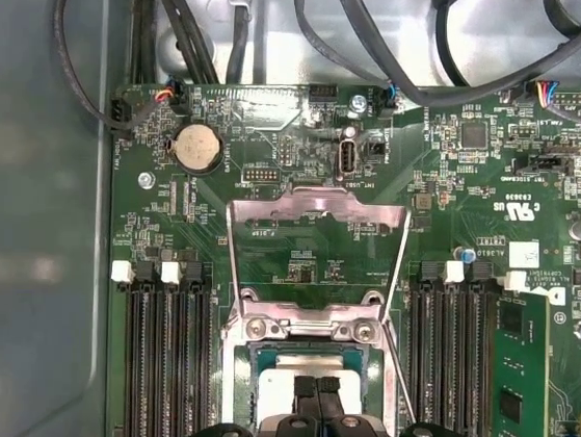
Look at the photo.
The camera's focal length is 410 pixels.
quick q: the green motherboard at pixel (461, 187) under 10 centimeters from the cam? Yes or no?

no

How far does the camera sit from the spot at (432, 327) in centimeters?

around 17.6 centimeters

I'm checking: the cpu cover at pixel (318, 200) further than 35 centimeters from the camera? Yes or no?

no

What distance separates the spot at (267, 406) from the camera in centimeters?

around 16.9 centimeters

